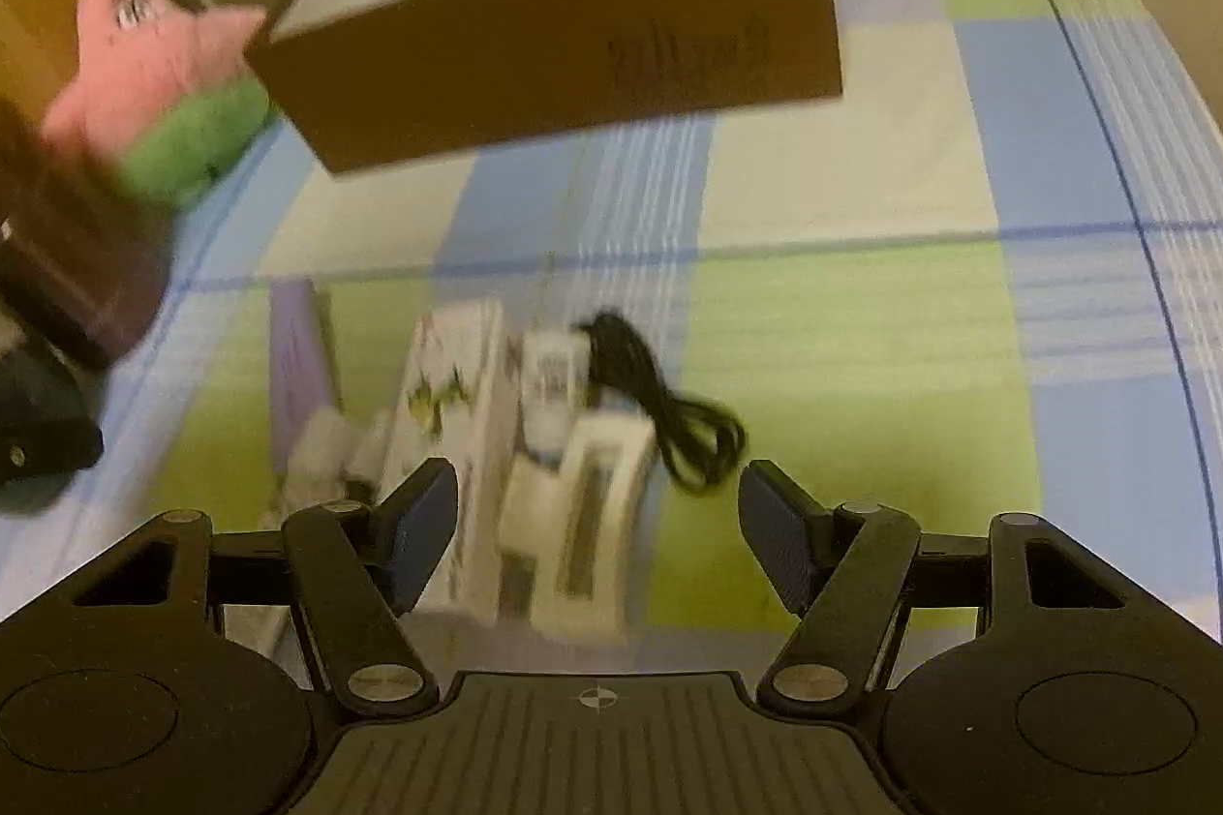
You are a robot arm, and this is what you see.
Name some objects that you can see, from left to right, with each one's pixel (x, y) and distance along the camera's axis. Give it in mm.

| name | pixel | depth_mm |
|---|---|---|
| purple object | [301, 379] | 359 |
| black coiled cable | [701, 442] | 281 |

